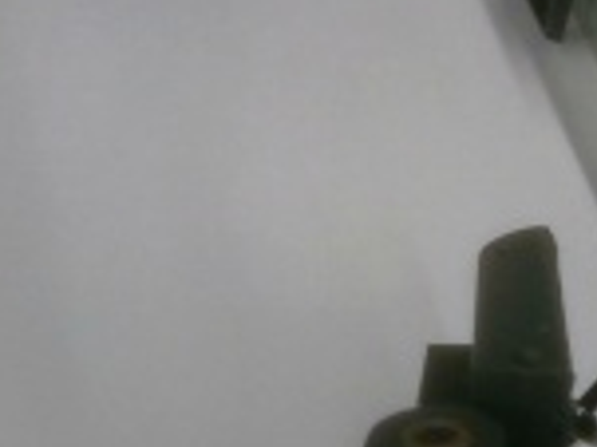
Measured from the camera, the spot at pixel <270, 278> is 19.1 centimetres away.
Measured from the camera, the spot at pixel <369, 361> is 17.9 centimetres away.
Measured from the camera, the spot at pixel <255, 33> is 21.7 centimetres away.
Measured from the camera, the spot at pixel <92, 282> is 19.9 centimetres away.
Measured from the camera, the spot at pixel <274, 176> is 20.0 centimetres away.
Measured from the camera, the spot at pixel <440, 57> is 20.4 centimetres away.
